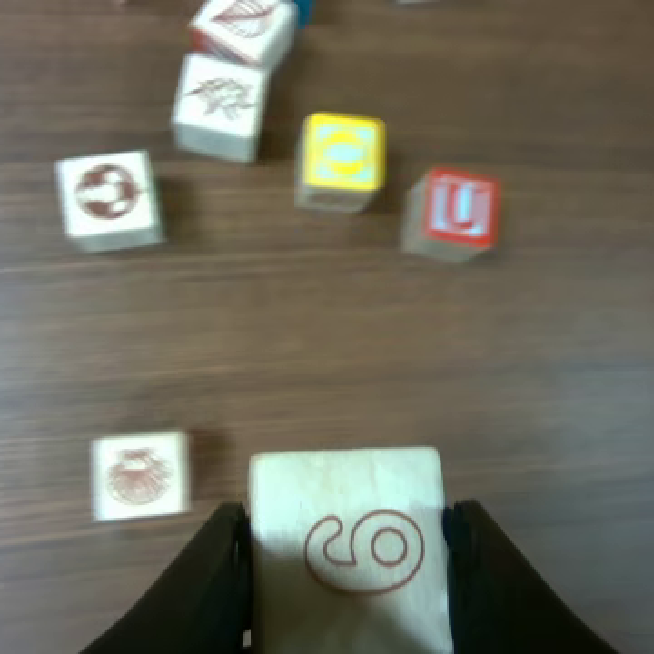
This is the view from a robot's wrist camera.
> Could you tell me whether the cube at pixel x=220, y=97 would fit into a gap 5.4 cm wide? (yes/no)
yes
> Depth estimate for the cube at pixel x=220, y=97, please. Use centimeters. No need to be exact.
23 cm
